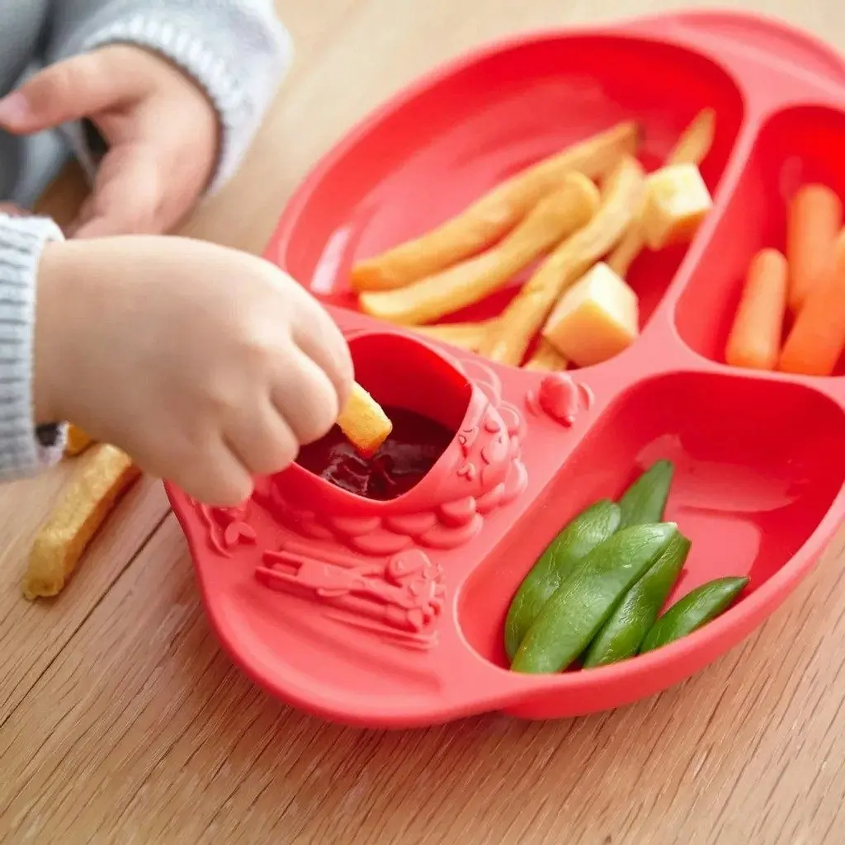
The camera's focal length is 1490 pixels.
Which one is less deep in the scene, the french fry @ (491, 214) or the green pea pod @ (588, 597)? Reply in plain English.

Looks like the green pea pod.

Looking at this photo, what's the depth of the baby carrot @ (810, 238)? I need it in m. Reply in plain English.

I'd say 0.440 m.

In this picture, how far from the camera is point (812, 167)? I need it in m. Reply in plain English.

About 0.460 m from the camera.

